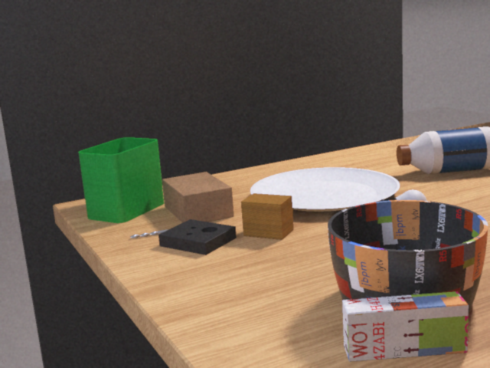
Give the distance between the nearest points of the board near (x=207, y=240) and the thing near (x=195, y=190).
0.018 m
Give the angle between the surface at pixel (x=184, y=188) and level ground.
0°
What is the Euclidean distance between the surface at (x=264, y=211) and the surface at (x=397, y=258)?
0.262 m
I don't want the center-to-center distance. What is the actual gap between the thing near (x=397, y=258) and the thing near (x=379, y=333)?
0.011 m
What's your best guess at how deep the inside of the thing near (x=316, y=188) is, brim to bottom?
0.012 m
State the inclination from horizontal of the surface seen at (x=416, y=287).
82°
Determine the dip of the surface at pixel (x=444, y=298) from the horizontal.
0°
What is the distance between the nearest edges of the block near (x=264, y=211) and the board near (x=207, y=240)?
0.009 m
